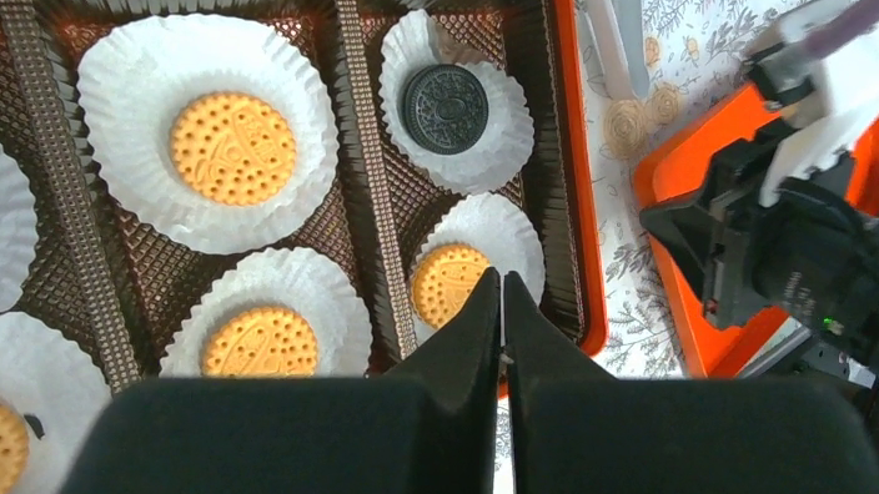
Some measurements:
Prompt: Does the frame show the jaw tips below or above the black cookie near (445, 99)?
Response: below

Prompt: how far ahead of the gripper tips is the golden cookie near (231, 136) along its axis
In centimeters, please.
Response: 8.8

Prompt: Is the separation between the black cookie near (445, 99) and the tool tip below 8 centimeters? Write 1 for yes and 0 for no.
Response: 0

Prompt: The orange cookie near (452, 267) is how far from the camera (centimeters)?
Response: 28.6

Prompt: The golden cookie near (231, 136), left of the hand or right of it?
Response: left

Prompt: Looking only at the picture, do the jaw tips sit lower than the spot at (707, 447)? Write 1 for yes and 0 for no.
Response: 0

